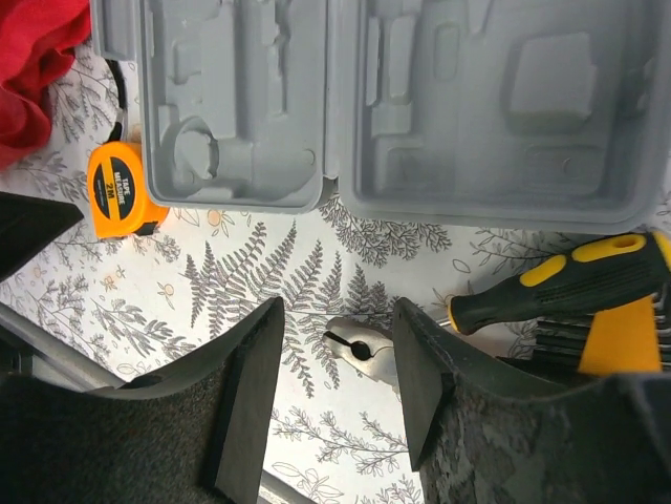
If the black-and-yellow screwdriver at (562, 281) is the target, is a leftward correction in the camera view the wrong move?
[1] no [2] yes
[2] yes
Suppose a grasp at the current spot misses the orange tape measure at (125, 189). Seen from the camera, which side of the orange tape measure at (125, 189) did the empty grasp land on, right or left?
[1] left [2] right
[2] right
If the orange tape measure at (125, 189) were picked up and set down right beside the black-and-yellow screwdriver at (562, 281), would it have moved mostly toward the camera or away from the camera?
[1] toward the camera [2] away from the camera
[1] toward the camera
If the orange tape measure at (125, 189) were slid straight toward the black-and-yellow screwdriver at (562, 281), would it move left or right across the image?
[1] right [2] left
[1] right
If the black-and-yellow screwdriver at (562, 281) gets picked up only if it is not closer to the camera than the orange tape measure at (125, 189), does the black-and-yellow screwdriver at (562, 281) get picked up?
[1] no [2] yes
[1] no
